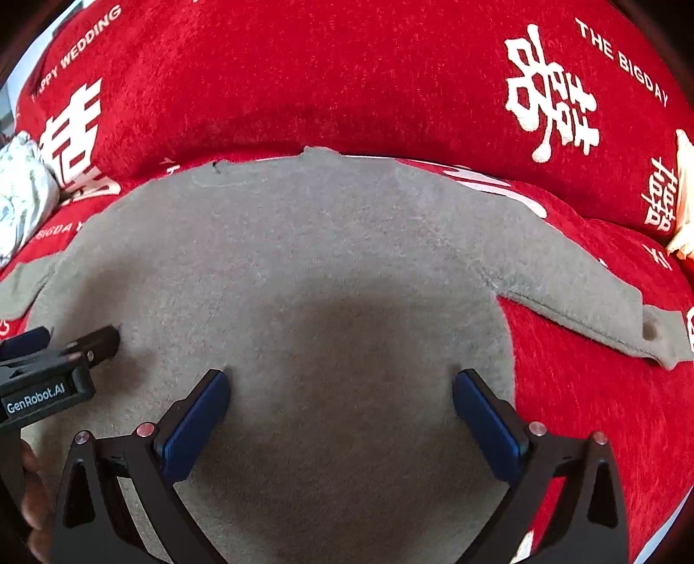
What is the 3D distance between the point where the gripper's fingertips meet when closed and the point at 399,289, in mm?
52

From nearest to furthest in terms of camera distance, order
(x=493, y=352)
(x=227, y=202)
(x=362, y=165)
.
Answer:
(x=493, y=352) < (x=227, y=202) < (x=362, y=165)

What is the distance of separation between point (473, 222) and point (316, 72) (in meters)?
0.226

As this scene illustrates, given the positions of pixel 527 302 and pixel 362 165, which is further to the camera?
pixel 362 165

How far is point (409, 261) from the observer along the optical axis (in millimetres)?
154

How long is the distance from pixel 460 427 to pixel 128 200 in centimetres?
40.7

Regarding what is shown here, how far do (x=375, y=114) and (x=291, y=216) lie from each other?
0.168 meters

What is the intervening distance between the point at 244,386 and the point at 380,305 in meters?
0.076

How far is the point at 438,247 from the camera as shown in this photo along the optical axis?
0.162 metres

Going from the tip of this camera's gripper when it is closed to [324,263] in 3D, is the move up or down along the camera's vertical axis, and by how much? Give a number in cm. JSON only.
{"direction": "up", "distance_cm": 5.5}

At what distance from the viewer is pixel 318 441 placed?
94 millimetres

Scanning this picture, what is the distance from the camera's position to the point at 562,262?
0.522ft

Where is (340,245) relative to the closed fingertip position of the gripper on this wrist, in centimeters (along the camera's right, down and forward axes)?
(-0.1, -6.9, 3.7)

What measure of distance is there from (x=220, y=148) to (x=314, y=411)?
13.96 inches

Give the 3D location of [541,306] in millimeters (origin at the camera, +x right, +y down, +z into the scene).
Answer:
(125, 6, 131)

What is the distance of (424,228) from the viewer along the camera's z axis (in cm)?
17.7

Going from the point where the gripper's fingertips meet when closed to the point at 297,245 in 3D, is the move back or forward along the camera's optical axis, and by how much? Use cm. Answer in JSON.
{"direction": "forward", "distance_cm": 3.8}

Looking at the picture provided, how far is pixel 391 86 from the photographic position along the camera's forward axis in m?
0.214

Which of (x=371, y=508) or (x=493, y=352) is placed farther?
(x=493, y=352)

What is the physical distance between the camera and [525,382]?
109 mm

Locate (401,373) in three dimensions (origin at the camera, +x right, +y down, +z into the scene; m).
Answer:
(0.026, 0.034, 0.111)

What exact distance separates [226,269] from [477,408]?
0.502ft

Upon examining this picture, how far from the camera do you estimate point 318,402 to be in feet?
0.342

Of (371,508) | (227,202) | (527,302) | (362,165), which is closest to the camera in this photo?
(371,508)

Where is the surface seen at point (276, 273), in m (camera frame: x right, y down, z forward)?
(-0.037, -0.014, 0.152)

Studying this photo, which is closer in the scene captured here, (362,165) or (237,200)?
(237,200)

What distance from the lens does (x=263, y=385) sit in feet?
0.357
